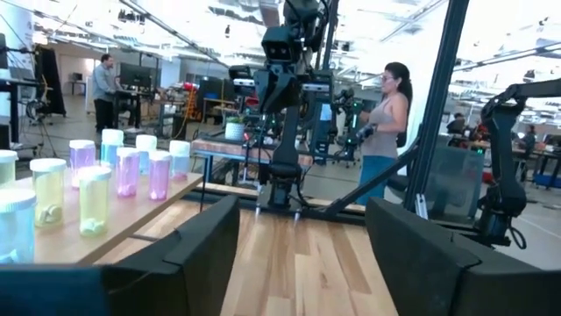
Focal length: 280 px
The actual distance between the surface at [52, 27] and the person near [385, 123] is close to 203.8 inches.
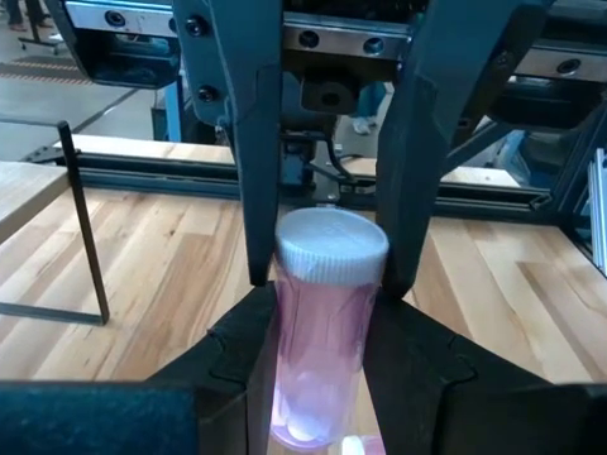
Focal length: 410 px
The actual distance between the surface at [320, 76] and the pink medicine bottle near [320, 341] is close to 3.6 inches.
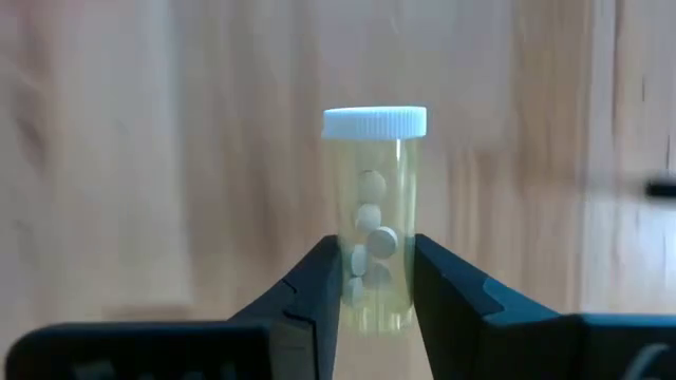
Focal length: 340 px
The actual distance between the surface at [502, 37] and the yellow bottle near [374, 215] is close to 4.0 inches.
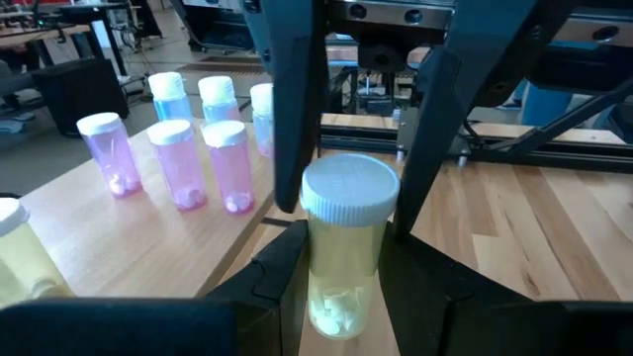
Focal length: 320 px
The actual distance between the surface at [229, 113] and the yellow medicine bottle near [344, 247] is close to 10.1 inches.
